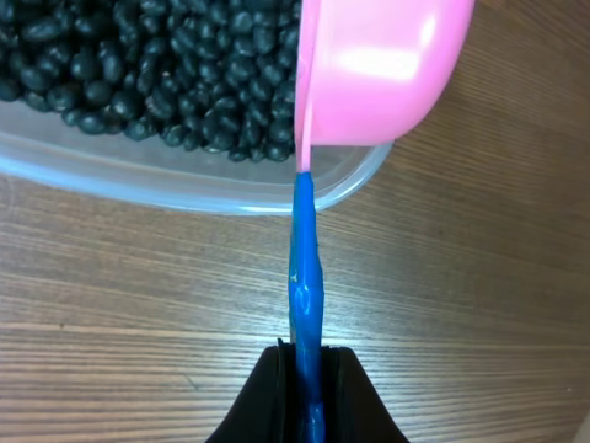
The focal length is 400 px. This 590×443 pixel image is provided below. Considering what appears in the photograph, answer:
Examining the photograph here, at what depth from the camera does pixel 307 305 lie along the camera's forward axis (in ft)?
0.284

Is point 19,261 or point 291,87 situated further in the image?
point 19,261

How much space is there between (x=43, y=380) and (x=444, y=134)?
269 millimetres

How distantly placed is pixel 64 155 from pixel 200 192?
0.137 feet

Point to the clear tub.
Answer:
(69, 156)

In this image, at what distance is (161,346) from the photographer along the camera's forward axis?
235 millimetres

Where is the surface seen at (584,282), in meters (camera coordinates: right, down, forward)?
(0.254, 0.053, 0.336)

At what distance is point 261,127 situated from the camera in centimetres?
16.5

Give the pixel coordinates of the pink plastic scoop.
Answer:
(377, 68)

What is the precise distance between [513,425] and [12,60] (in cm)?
47.2

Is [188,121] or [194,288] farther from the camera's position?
[194,288]

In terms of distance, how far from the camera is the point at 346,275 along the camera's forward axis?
25.6cm

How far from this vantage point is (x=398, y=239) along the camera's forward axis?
0.848 ft

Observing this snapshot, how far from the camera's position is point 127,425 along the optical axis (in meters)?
0.247

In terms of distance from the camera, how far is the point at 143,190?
130mm

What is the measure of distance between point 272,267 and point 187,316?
0.056m

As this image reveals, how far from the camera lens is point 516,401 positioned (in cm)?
37.0

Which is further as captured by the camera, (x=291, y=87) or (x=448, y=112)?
(x=448, y=112)

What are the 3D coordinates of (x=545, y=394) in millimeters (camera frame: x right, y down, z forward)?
(248, 171, 381)
